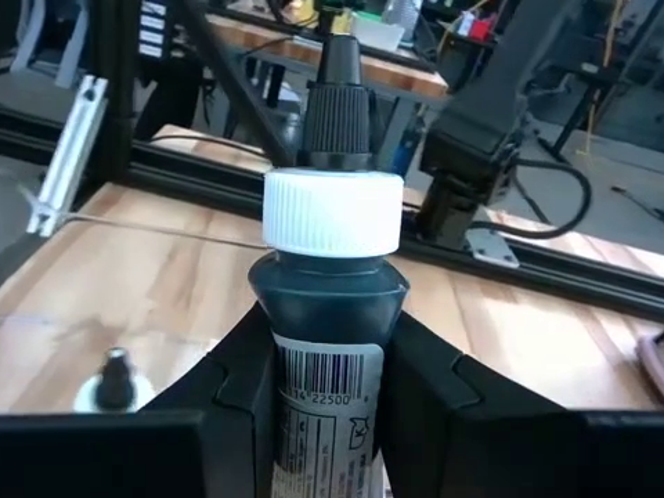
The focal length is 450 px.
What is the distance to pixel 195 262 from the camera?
1.250 ft

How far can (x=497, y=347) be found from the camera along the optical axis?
409 millimetres

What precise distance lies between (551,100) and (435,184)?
4671 mm

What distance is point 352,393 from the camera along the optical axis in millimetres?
80

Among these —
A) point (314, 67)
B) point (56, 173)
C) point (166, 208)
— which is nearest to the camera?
point (56, 173)

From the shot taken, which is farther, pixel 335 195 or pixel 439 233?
pixel 439 233

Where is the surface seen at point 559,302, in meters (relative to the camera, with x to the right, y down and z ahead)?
(0.241, 0.057, 0.503)

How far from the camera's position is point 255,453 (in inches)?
2.58

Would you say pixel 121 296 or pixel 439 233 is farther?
pixel 439 233

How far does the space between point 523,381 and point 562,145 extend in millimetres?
4567

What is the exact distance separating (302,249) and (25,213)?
367 millimetres

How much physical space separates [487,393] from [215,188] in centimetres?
43.0

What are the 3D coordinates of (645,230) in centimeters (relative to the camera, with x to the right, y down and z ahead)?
(207.3, -12.5, 317.9)

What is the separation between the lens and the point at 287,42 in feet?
4.272

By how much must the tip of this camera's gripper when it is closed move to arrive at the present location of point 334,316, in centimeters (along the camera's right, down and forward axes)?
(0.1, -0.6, -3.2)

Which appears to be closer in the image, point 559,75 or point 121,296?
point 121,296

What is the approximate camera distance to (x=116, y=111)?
0.401 m

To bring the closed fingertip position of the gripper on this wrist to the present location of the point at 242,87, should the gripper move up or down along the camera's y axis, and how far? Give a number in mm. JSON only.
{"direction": "up", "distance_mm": 164}

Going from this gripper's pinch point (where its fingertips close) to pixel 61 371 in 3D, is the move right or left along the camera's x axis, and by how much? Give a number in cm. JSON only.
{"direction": "left", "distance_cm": 16.5}

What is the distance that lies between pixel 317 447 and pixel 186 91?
66.69 inches

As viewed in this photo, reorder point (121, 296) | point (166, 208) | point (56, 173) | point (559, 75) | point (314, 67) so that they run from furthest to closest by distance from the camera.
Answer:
point (559, 75) > point (314, 67) > point (166, 208) > point (56, 173) > point (121, 296)

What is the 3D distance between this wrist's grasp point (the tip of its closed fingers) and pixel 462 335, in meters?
0.326

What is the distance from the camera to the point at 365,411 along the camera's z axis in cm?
8.1

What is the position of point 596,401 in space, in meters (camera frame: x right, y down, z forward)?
(0.216, 0.126, 0.390)

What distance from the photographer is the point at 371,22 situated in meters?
1.558

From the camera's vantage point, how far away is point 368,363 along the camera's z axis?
0.081 meters

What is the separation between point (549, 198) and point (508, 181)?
3.154 meters
